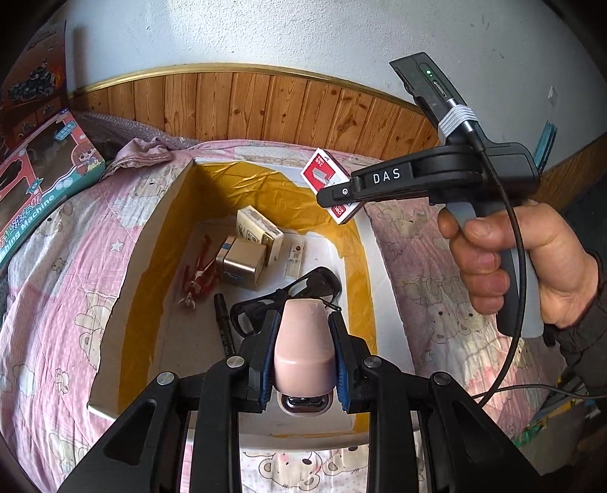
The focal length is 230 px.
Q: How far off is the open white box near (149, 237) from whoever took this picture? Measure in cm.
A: ~18.7 cm
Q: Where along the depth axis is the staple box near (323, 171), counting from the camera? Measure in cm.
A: ~21.6 cm
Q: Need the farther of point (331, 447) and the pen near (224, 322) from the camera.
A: the pen near (224, 322)
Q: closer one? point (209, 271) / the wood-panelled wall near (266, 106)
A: point (209, 271)
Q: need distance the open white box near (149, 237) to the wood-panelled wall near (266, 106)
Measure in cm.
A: ~48.7 cm
